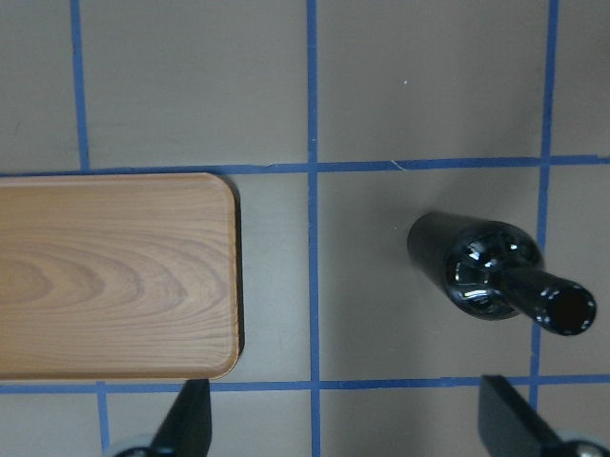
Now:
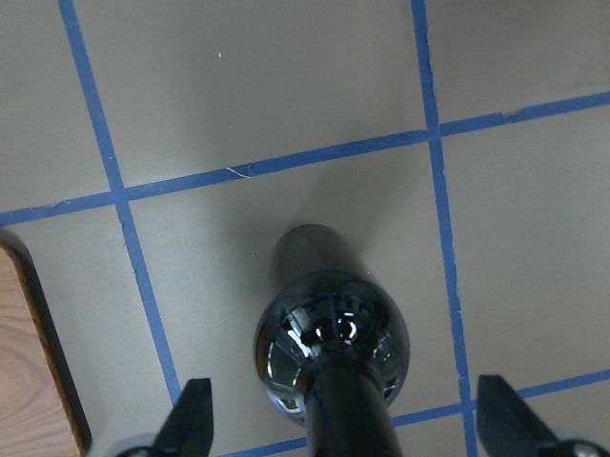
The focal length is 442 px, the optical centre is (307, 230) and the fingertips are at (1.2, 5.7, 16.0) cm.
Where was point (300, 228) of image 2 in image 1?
[436, 212]
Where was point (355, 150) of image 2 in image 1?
[485, 164]
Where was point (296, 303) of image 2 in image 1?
[472, 239]
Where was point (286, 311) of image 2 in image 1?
[465, 245]
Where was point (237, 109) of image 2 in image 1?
[407, 121]
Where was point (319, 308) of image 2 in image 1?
[491, 240]
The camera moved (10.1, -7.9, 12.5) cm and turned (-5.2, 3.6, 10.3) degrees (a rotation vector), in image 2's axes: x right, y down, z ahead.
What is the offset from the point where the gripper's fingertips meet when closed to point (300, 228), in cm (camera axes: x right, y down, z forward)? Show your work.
Match in image 1: (436, 212)
Lens distortion: small
Corrected for the turn = (436, 212) rotated by (5.2, -3.6, -10.3) degrees = (399, 152)
Parallax in x = 399 - 300 = 99 px
Pixels from centre = 399 - 307 = 92 px
Depth = (focal length × move right - pixels from centre × move ahead) / parallax = (442 × 10.1 - 92 × 12.5) / 99 = (4464.2 - 1150) / 99 = 3314.2 / 99 = 33.5 cm
Right of the camera = (x - centre x) × depth / focal length = (300 - 307) × 33.5 / 442 = -0.5 cm
Down from the camera = (y - centre y) × depth / focal length = (228 - 230) × 33.5 / 442 = -0.2 cm
From the fingertips = (right, down, depth) - fingertips = (-0.5, -0.2, 33.5) - (1.2, 5.7, 16.0) = (-1.7, -5.9, 17.5) cm
Between the fingers? no
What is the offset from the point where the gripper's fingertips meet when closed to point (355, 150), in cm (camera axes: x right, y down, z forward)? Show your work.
Match in image 1: (485, 164)
Lens distortion: small
Corrected for the turn = (485, 164) rotated by (5.2, -3.6, -10.3) degrees = (439, 96)
Parallax in x = 439 - 355 = 84 px
Pixels from centre = 439 - 307 = 132 px
Depth = (focal length × move right - pixels from centre × move ahead) / parallax = (442 × 10.1 - 132 × 12.5) / 84 = (4464.2 - 1650) / 84 = 2814.2 / 84 = 33.5 cm
Right of the camera = (x - centre x) × depth / focal length = (355 - 307) × 33.5 / 442 = 3.6 cm
Down from the camera = (y - centre y) × depth / focal length = (150 - 230) × 33.5 / 442 = -6.1 cm
From the fingertips = (right, down, depth) - fingertips = (3.6, -6.1, 33.5) - (1.2, 5.7, 16.0) = (2.4, -11.8, 17.5) cm
Between the fingers? no
